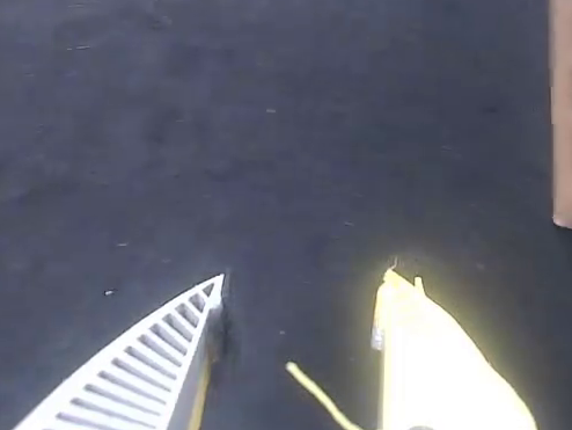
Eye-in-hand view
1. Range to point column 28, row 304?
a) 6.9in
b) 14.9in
a) 6.9in
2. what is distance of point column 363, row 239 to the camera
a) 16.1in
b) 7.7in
b) 7.7in
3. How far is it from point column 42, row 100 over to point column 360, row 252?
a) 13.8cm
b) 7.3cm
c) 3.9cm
a) 13.8cm
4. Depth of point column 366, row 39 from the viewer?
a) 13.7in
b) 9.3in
b) 9.3in
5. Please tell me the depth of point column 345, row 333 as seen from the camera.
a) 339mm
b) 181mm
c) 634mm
b) 181mm
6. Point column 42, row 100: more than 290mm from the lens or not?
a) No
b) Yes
a) No
